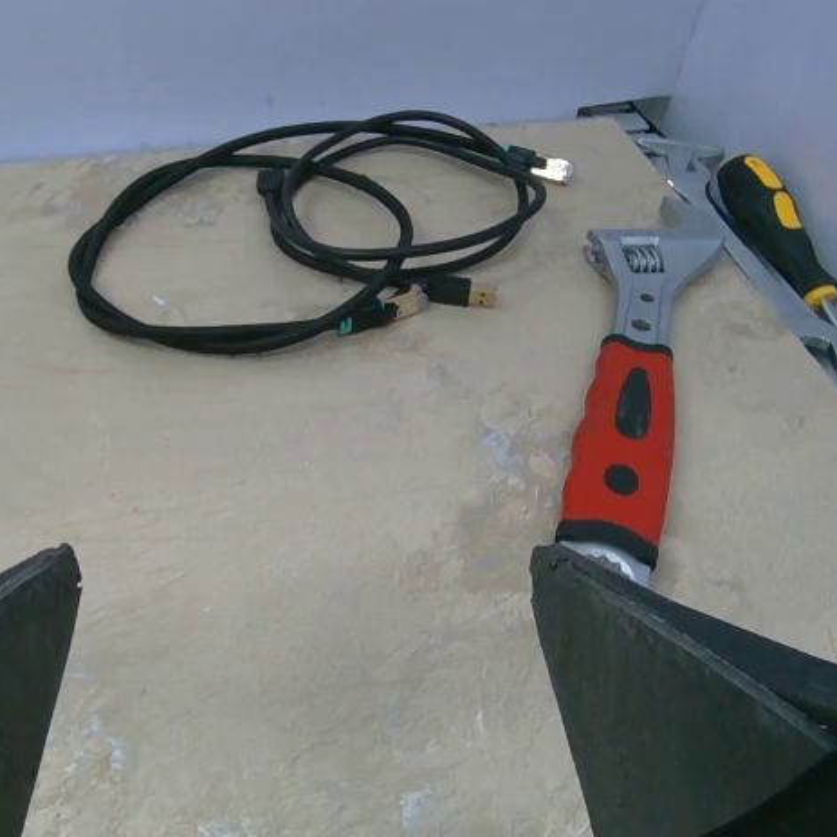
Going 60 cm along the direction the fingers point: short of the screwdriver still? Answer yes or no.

no

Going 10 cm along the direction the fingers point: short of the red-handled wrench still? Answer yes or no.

yes

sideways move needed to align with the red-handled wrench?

right: 16 cm

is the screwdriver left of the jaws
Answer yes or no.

no

